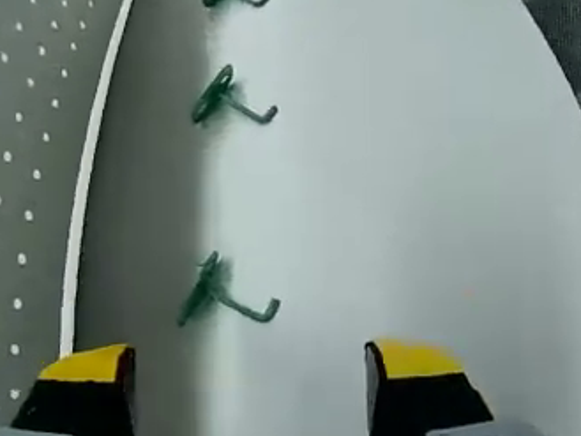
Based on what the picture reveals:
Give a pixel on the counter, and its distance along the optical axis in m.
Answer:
[437,131], 0.209 m

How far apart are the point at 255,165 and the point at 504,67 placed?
0.19 metres

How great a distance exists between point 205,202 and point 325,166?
0.241 ft

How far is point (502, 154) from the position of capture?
0.20m

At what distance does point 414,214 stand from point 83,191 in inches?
8.37

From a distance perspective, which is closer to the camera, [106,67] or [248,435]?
[248,435]

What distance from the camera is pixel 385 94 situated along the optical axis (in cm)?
22.1

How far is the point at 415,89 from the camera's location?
220 mm

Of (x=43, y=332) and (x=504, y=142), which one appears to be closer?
(x=43, y=332)

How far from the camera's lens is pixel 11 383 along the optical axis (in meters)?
0.14

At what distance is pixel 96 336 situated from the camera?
0.658 feet

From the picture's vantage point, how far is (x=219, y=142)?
0.748 ft

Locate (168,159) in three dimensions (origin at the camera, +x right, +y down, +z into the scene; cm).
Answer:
(-7.8, -3.7, 23.0)

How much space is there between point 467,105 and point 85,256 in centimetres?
26.5

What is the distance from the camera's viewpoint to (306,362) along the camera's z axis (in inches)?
7.21

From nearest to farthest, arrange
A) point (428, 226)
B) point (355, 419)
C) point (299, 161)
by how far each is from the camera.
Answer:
point (355, 419)
point (428, 226)
point (299, 161)

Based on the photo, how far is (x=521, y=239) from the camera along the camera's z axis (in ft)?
0.60

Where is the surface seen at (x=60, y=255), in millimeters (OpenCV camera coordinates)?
(-142, 27, 201)
